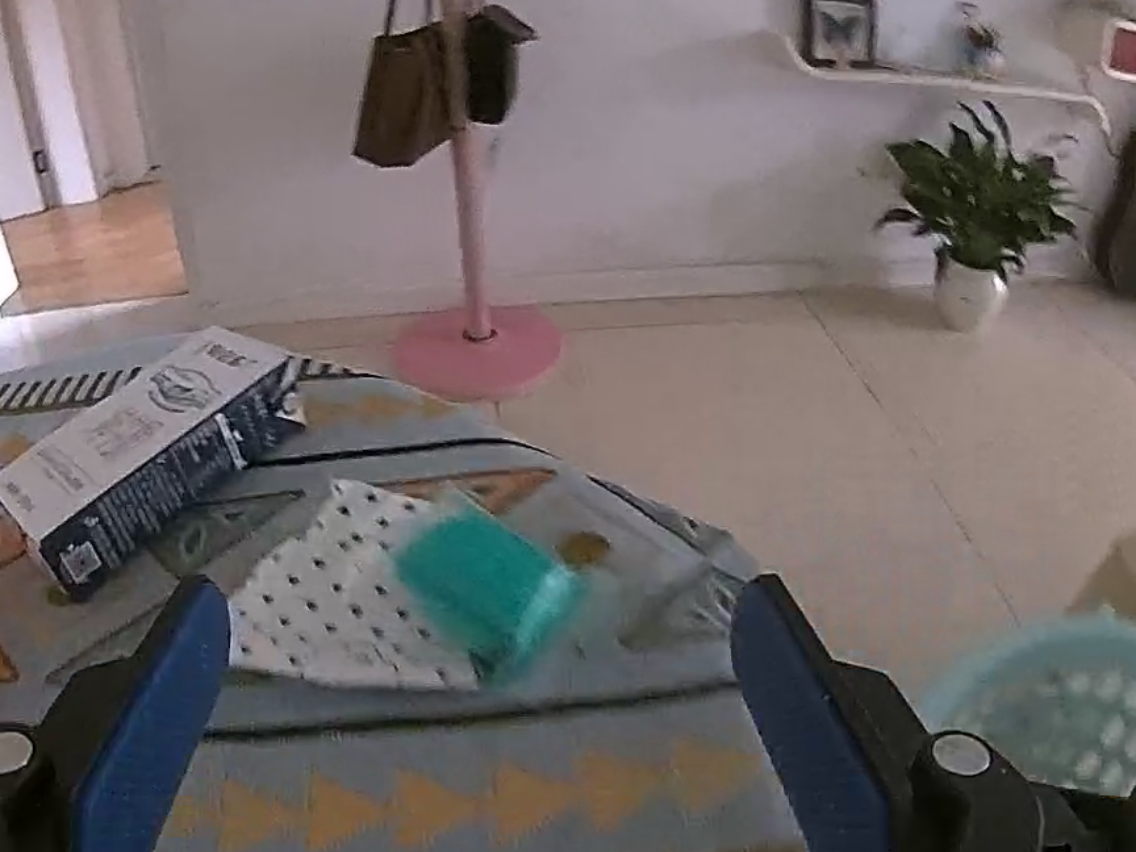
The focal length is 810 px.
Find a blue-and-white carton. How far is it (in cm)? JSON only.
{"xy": [155, 462], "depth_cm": 28.3}
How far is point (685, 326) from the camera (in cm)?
181.0
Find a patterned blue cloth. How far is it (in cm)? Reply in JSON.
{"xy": [359, 850], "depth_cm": 19.5}
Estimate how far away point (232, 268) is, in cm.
186.0
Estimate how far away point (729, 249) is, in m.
1.85
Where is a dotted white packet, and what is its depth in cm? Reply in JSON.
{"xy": [346, 593], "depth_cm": 25.1}
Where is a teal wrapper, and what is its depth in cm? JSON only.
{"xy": [484, 587], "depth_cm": 23.5}
